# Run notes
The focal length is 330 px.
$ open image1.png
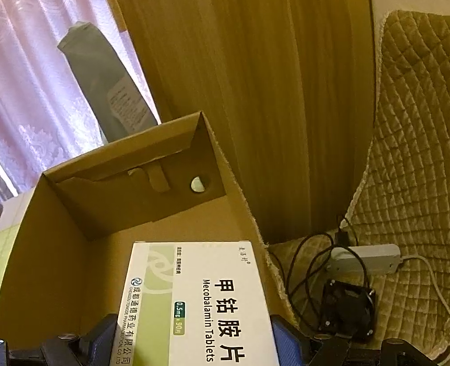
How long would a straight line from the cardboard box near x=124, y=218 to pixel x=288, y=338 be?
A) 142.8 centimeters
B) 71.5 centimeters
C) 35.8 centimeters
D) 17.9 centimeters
C)
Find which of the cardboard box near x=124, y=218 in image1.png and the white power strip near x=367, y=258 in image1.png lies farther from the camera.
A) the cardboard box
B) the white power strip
B)
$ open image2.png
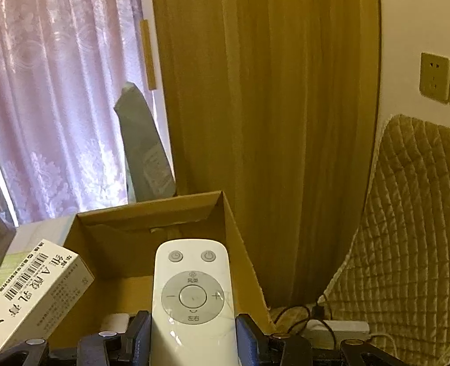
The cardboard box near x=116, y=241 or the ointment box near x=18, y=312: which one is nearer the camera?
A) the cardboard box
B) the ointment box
B)
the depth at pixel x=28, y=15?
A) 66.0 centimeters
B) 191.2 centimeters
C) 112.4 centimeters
C)
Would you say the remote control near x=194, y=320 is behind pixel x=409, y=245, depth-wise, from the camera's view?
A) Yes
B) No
B)
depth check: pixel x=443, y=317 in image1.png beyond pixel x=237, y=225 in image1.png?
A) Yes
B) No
A)
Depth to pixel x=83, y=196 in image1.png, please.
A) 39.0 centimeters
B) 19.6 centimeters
A)
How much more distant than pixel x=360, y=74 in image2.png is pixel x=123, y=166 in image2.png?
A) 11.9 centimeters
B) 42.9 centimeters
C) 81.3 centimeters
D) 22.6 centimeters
C)
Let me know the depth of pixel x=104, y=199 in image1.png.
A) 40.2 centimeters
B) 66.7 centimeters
A)
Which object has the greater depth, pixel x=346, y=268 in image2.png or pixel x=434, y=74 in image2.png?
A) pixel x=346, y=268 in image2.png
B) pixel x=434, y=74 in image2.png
A)
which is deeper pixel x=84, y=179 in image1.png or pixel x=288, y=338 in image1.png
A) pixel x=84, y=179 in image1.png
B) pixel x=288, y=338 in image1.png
A)
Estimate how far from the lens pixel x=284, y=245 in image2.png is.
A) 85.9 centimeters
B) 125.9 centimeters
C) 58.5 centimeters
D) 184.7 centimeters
A)
